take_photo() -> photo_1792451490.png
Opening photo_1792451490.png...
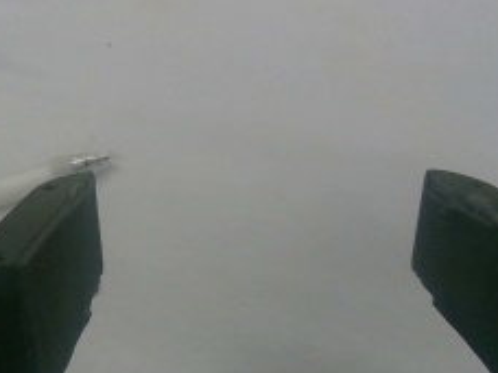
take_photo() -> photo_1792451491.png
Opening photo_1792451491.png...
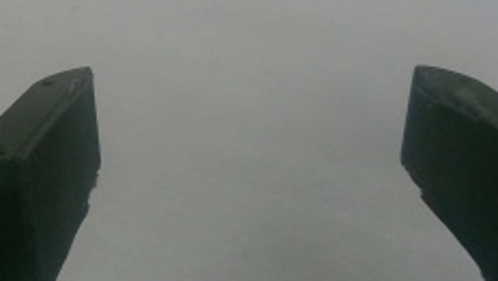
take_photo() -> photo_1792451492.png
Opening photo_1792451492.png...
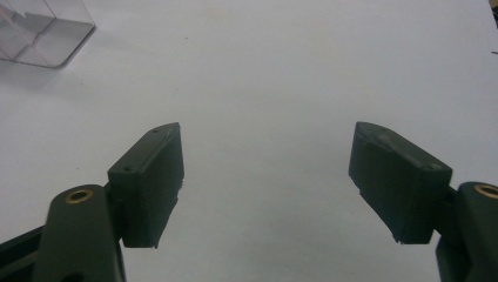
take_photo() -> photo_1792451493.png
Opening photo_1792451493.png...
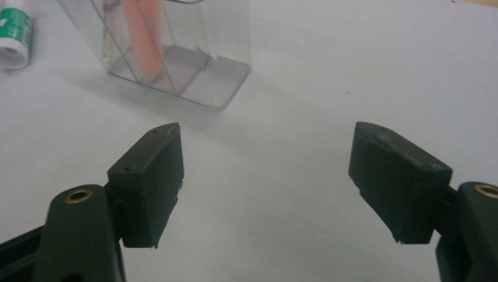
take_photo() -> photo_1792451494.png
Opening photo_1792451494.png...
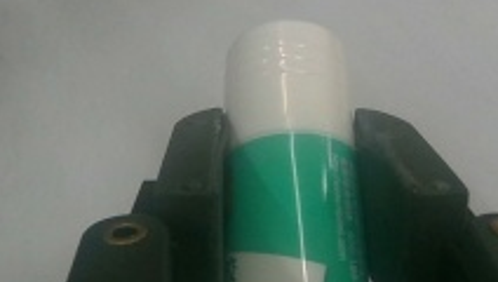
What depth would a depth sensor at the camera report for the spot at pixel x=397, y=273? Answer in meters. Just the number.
0.072

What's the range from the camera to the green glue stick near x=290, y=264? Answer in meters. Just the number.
0.069

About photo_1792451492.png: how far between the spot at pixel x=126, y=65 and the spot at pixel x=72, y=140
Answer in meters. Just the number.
0.073

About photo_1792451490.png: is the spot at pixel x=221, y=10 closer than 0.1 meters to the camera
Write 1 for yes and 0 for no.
0

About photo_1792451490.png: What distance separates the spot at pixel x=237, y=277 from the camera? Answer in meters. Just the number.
0.161

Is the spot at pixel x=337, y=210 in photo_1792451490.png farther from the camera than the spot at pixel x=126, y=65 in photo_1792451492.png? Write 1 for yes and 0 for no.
0

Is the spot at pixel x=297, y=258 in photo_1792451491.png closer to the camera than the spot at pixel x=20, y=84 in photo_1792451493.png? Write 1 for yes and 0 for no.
1

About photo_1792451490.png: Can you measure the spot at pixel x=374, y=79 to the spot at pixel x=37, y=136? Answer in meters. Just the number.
0.149

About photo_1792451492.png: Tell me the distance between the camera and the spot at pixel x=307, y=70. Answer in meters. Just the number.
0.200

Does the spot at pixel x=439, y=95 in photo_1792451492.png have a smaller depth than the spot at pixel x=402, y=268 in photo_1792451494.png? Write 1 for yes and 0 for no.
0

